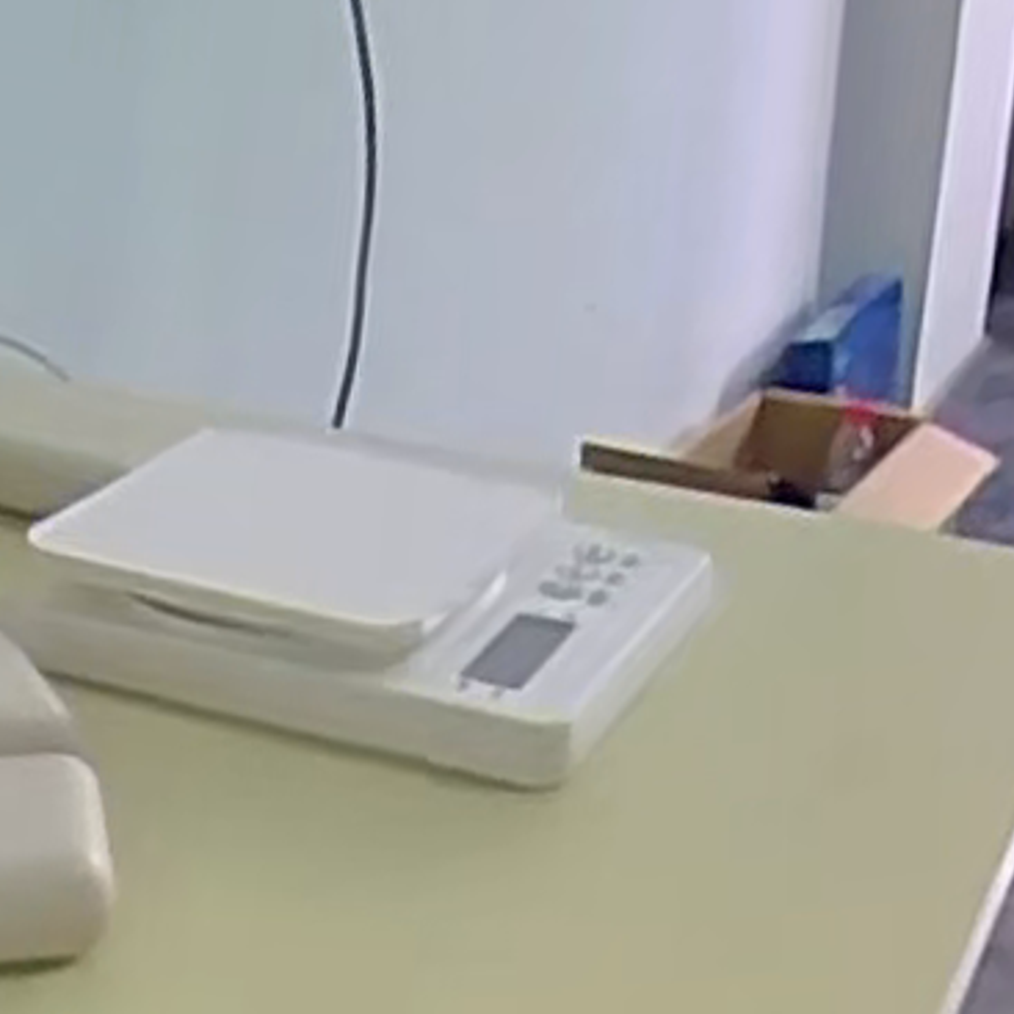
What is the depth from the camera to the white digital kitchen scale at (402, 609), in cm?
63.1
